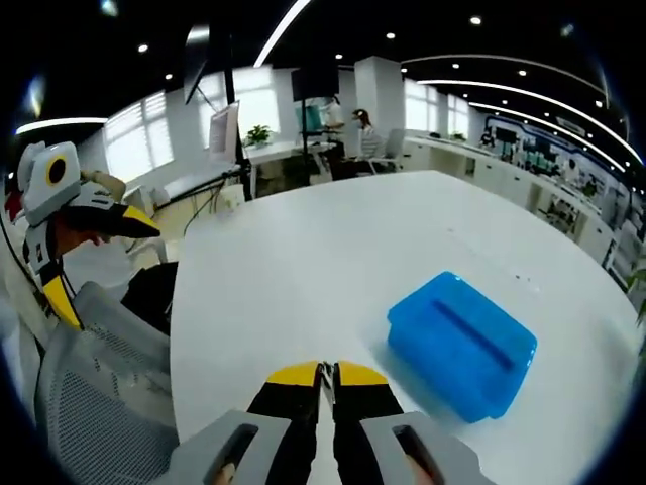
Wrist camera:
1. How far from the camera would you say the spot at (x=163, y=261) is, in millimeters? Answer in JSON.
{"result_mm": 735}
2. How far from the camera would you say the spot at (x=307, y=302) is, in millimeters? Answer in JSON.
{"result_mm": 299}
3. How far from the camera would you say the spot at (x=156, y=216) is, in millimeters? Answer in JSON.
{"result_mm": 3008}
4. How far from the camera would you say the spot at (x=274, y=136) is, in millimeters? Answer in JSON.
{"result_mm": 3552}
5. How far from the camera would you say the spot at (x=390, y=315) is, in millimeters? Answer in JSON.
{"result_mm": 212}
